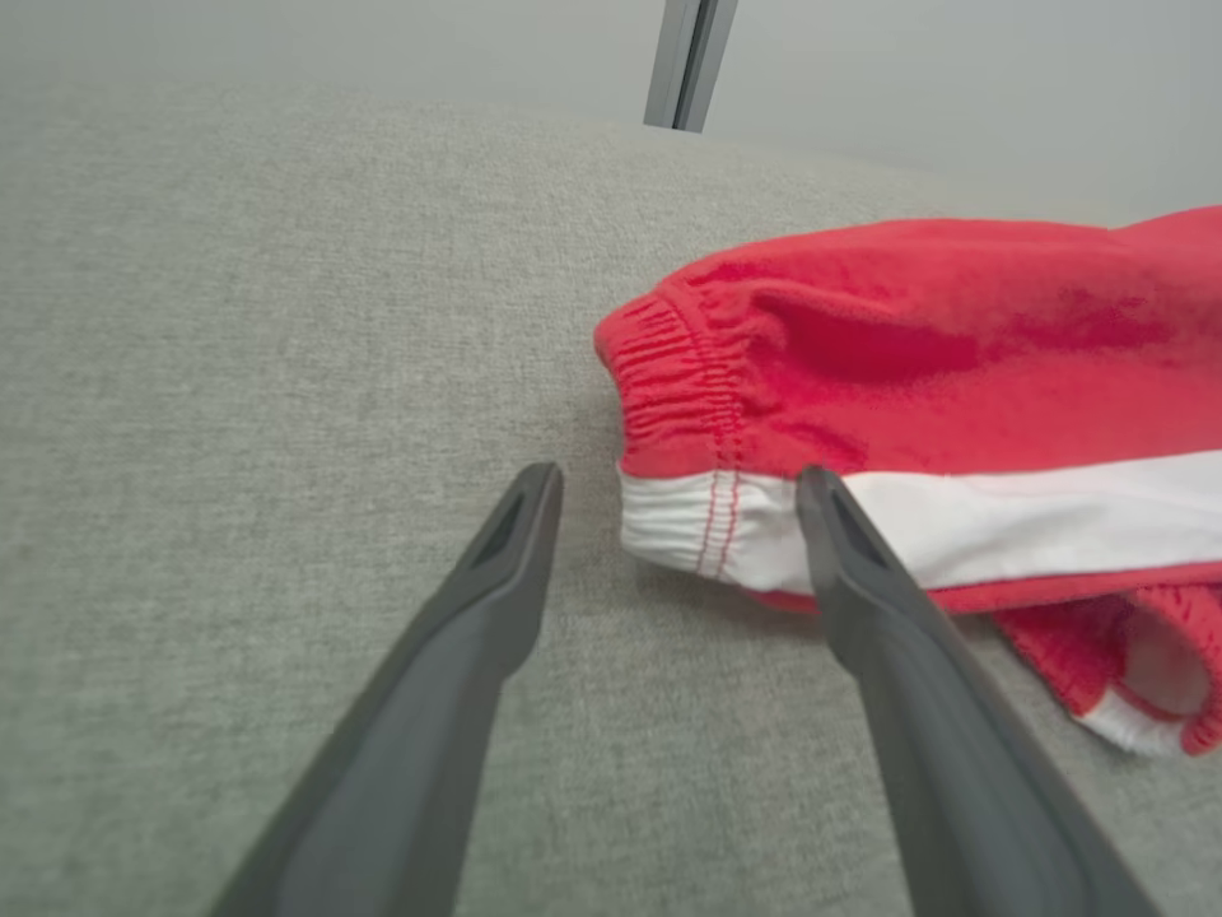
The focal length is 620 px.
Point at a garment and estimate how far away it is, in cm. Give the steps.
Pixel: (1076, 392)
Endpoints: (1013, 221), (1037, 670)
Apparent size = sqrt((1037 - 1013)^2 + (670 - 221)^2) = 450 px
Real size ≈ 10.3 cm
Depth = focal length * real size / apparent size = 620 * 10.3 / 450 = 14.2 cm
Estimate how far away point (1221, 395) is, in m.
0.159
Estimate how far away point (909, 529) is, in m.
0.119
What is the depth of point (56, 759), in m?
0.086
